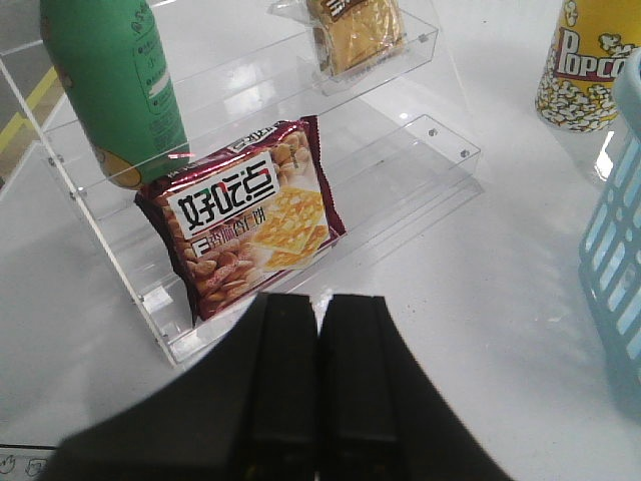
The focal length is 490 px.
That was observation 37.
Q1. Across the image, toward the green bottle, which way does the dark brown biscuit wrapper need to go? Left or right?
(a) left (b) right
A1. a

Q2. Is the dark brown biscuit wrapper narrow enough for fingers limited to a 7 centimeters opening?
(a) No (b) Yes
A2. a

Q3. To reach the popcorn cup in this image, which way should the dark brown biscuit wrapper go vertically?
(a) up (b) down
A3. a

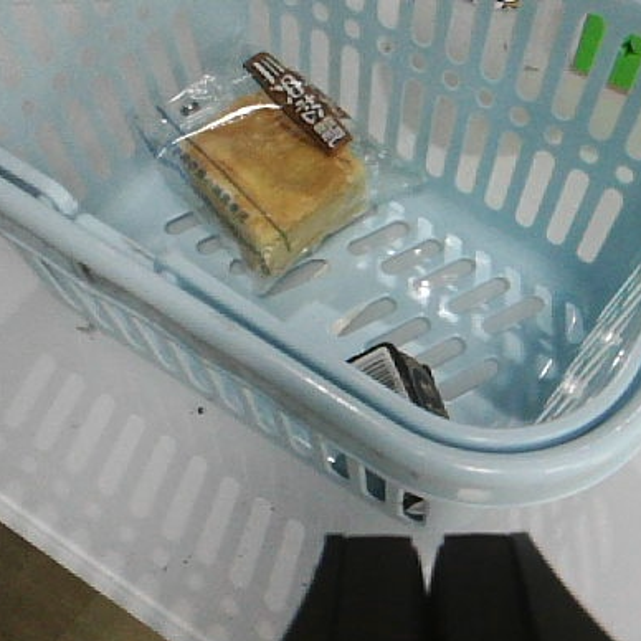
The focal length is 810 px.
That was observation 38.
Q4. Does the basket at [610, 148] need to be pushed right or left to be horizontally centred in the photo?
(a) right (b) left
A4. b

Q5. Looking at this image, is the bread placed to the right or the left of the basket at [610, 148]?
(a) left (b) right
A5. a

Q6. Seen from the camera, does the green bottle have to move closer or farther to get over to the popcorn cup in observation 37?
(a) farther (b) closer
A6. a

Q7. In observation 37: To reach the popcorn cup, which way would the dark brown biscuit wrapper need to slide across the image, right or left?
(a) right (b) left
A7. a

